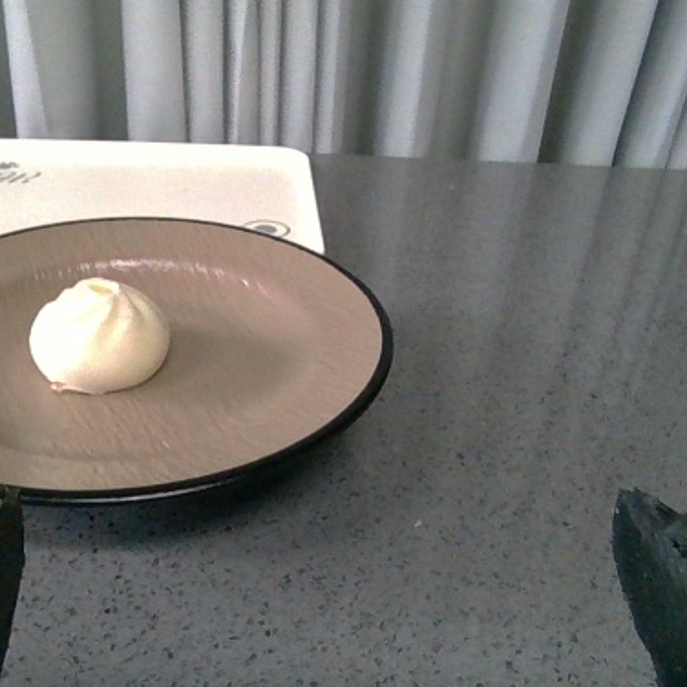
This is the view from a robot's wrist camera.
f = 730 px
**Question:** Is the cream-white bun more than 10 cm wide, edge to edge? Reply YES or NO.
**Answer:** NO

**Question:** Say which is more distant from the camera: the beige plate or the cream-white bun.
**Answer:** the beige plate

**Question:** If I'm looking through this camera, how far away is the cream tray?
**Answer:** 58 cm

